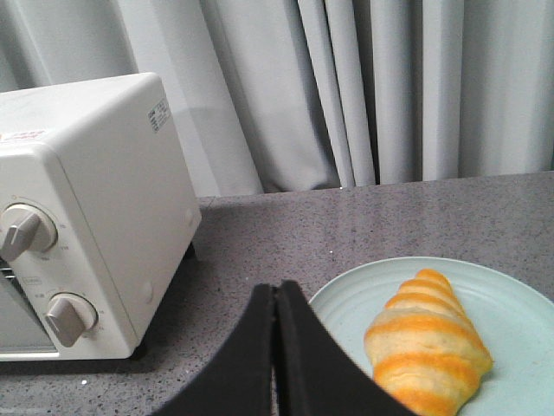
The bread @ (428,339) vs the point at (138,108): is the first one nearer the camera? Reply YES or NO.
YES

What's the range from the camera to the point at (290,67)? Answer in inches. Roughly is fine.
~21 inches

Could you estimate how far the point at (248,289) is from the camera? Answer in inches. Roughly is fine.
~17 inches

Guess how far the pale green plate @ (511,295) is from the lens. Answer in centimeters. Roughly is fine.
~35 centimeters

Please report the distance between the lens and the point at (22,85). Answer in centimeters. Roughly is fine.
~65 centimeters

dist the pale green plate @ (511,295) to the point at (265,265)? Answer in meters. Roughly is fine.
~0.24 meters

